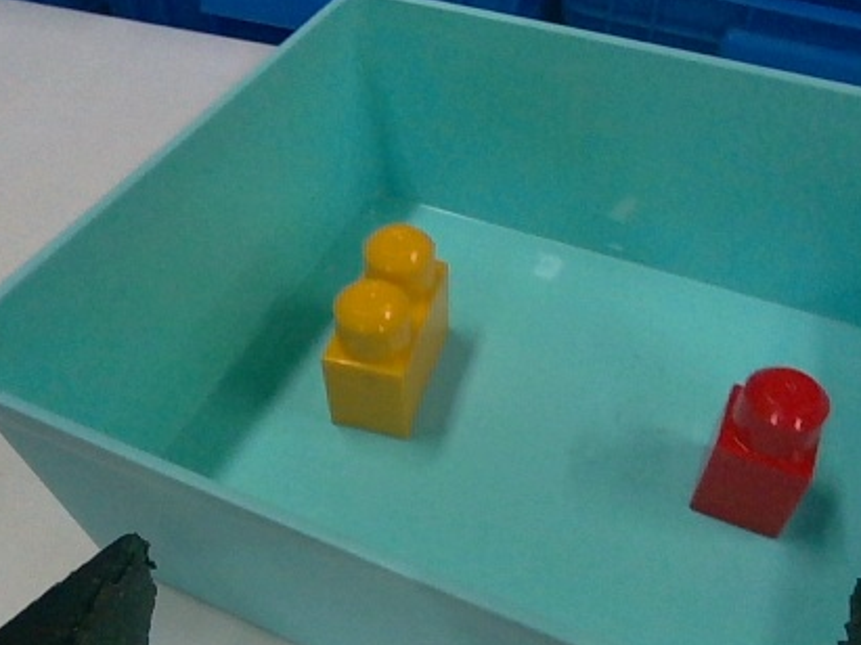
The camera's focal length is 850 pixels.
the blue box at 432,583 height off gripper centerline, wrist view = Down: 47 millimeters.
the yellow two-stud brick at 388,331 forward separation from fingertips along the gripper's pointing direction = 171 millimeters.
sideways offset of the blue box at 432,583 from fingertips = Left: 9 millimeters.
fingertip-to-red block at 759,451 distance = 186 millimeters.
the yellow two-stud brick at 388,331 lateral position vs fingertips = Left: 25 millimeters.
